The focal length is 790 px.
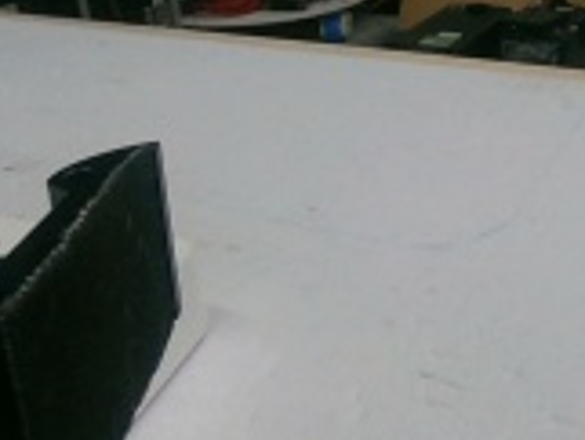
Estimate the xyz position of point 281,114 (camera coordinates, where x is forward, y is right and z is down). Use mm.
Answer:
(418, -4, -55)

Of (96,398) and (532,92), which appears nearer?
(96,398)

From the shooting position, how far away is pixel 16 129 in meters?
0.43

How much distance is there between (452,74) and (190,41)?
19.8 cm

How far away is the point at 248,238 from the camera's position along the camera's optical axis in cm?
30.2

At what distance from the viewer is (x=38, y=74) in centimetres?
51.7

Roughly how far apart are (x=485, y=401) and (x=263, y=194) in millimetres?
154

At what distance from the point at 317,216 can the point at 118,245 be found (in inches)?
8.38

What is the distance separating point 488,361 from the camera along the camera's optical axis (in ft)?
0.73

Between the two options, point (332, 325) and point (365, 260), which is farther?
point (365, 260)

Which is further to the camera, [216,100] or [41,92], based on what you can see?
[41,92]

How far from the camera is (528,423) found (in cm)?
19.8

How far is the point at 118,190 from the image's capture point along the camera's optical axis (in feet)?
0.34

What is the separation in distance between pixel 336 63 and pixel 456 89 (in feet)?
0.29

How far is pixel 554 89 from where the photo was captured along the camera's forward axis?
0.42 meters

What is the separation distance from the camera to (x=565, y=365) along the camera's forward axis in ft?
0.71

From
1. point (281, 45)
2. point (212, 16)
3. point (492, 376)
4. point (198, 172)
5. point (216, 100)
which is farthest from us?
point (212, 16)

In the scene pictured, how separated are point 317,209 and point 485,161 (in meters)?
0.08

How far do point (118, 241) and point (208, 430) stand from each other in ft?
0.40

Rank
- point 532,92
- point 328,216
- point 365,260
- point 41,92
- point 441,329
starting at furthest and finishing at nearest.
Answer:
1. point 41,92
2. point 532,92
3. point 328,216
4. point 365,260
5. point 441,329

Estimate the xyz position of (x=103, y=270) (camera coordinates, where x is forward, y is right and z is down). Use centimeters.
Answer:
(9.7, -2.2, 0.6)

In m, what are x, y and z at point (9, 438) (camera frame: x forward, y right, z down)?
(0.079, -0.027, 0.021)

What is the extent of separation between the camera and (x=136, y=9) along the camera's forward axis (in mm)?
2724
